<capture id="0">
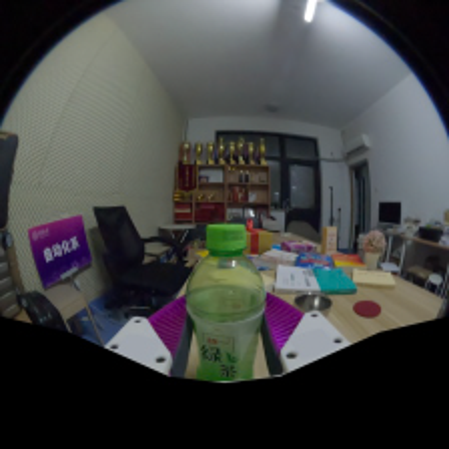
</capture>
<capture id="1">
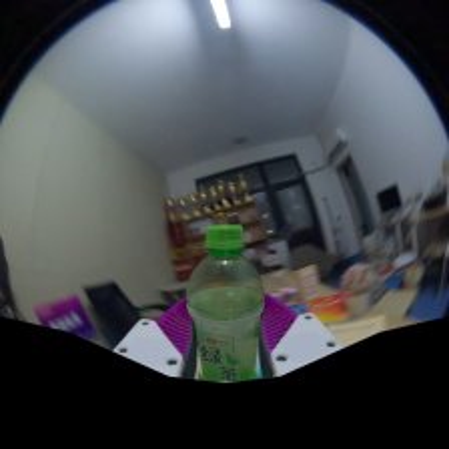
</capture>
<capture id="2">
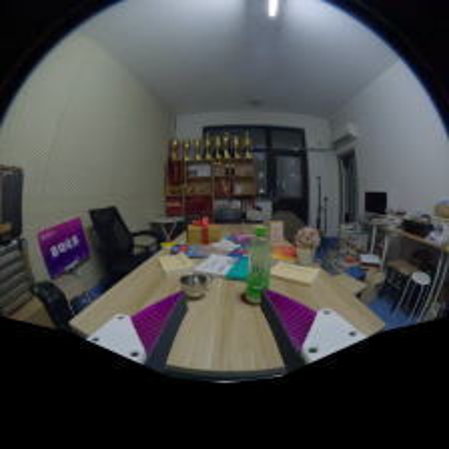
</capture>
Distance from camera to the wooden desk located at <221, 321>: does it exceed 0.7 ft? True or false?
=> true
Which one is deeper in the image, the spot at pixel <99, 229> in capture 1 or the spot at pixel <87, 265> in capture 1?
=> spot at pixel <99, 229> in capture 1
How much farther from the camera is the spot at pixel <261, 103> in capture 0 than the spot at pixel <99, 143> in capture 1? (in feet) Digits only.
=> 3.3
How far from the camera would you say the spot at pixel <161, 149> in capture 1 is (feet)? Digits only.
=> 9.1
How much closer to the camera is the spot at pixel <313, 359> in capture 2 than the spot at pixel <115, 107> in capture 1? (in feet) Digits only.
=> 4.8
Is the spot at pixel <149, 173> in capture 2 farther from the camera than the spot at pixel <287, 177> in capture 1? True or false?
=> false
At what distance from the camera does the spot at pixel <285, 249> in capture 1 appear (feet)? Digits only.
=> 10.6
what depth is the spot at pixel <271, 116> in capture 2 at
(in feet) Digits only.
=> 10.7
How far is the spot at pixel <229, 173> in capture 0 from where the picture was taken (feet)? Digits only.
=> 10.6
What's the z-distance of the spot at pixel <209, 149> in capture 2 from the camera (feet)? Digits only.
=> 10.9
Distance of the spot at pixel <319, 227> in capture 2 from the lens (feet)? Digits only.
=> 11.9
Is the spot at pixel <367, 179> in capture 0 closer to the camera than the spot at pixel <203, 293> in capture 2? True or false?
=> false
